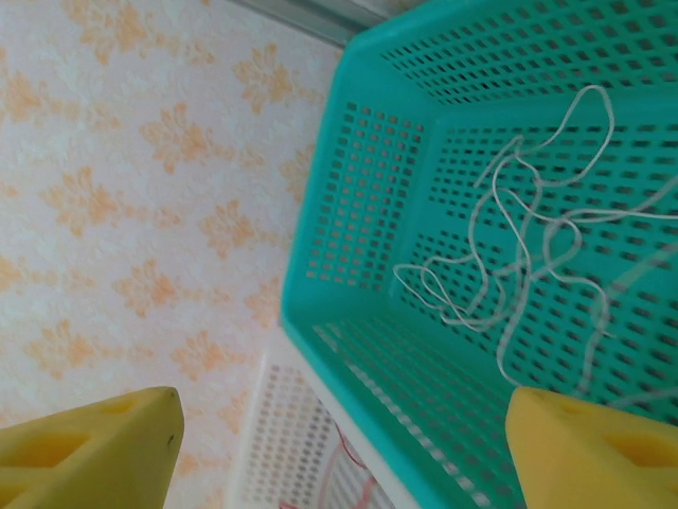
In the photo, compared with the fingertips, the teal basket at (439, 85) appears higher.
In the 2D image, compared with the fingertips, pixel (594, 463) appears lower.
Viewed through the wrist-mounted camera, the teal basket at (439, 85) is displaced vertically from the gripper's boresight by 5cm up.
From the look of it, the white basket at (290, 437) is 45cm from the camera.
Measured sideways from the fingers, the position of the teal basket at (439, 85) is 8cm right.
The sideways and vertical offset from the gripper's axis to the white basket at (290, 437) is 6cm left and 30cm down.
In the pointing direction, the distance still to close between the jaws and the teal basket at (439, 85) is 29cm.
